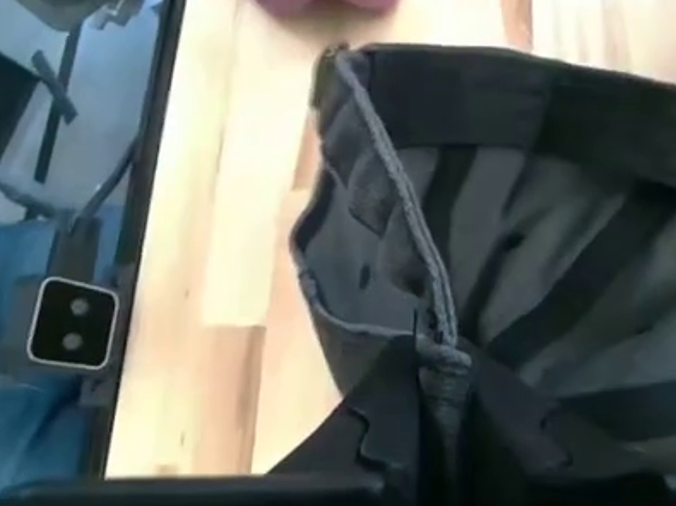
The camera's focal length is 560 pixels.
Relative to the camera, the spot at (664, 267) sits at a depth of 187 mm.
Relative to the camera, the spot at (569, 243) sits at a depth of 202 mm.
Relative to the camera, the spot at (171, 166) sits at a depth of 349 mm.
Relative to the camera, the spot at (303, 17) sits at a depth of 331 mm.
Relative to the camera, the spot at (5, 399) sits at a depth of 631 mm.
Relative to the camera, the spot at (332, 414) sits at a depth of 72 mm.
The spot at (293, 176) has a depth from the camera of 298 mm.
